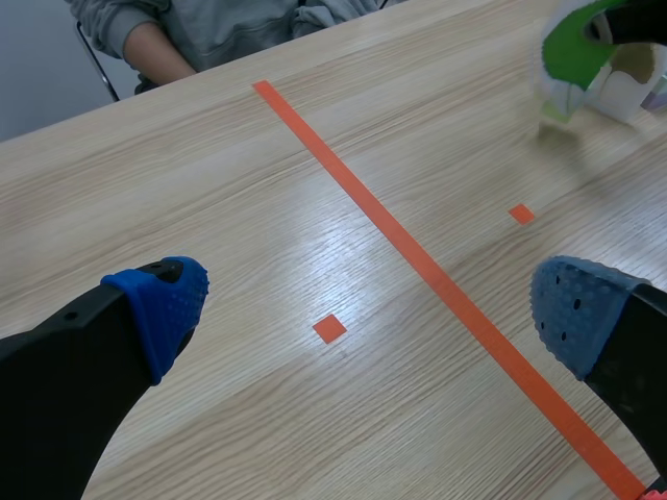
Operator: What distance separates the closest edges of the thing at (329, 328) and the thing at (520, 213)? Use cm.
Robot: 19.2
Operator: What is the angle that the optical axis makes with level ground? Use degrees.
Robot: 57
